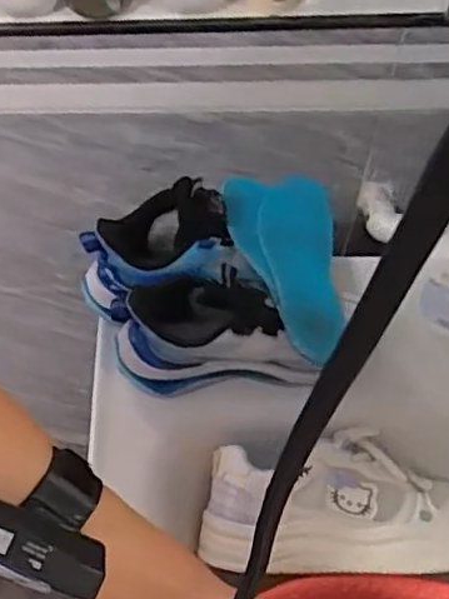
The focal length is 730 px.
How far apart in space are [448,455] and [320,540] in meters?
0.15

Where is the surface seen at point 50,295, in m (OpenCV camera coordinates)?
(-0.253, -0.005, 1.036)

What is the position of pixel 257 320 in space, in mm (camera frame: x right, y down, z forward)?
(25, 18, 607)

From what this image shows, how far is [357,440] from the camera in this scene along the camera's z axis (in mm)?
628

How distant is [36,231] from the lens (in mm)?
934

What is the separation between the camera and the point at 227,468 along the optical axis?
612 millimetres

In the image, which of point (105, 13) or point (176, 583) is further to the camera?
point (105, 13)

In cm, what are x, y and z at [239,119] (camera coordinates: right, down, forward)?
(1.5, -20.0, 81.9)

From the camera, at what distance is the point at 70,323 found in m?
1.08

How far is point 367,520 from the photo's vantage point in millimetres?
590

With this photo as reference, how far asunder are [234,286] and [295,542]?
20.7cm

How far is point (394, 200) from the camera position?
2.982 feet

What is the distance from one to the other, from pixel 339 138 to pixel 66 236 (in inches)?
14.36

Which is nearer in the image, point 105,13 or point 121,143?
point 105,13

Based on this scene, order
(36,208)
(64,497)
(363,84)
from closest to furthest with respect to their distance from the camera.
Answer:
(64,497) < (363,84) < (36,208)

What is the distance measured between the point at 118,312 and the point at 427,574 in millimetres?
318

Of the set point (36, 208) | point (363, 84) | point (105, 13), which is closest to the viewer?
point (105, 13)

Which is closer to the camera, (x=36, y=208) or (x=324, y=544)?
(x=324, y=544)

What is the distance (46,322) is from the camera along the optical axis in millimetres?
1080

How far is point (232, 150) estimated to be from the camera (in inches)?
33.41

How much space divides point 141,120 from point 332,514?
46.4 cm

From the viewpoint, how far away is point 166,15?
2.401 ft

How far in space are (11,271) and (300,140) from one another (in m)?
0.43
